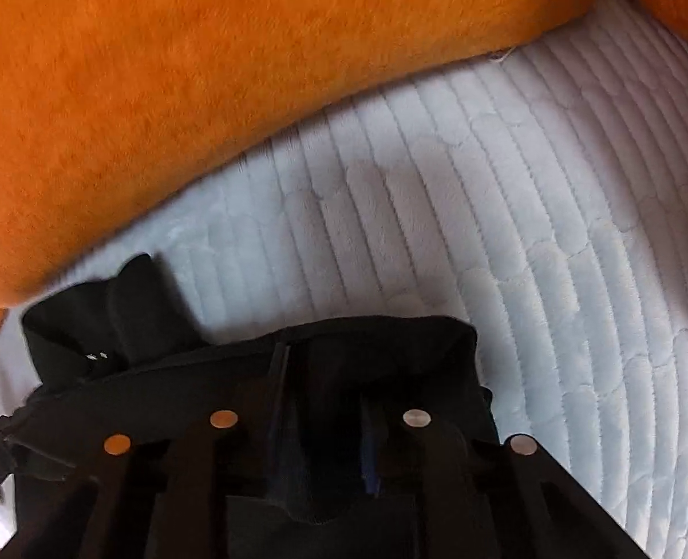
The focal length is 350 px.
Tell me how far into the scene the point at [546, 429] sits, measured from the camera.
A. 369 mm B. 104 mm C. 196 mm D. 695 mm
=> B
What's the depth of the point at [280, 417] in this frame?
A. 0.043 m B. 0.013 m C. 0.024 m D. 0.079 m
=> D
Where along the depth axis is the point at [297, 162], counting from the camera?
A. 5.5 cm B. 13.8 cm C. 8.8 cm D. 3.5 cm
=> B
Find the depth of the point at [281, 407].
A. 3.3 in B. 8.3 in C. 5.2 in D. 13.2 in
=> A
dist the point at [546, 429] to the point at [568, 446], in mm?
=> 13 mm
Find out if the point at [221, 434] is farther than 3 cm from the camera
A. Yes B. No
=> A
